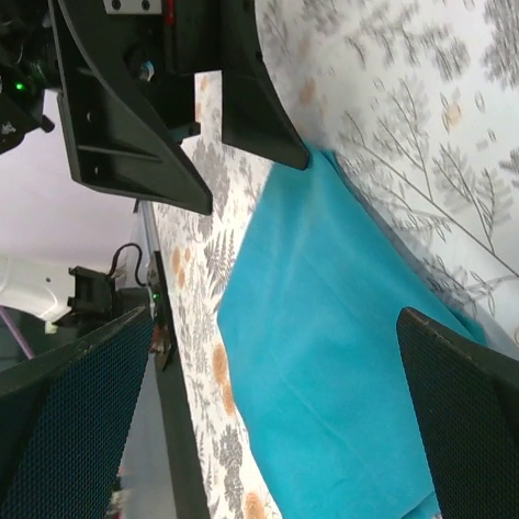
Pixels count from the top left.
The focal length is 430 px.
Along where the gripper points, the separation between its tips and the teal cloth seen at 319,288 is 7 cm.
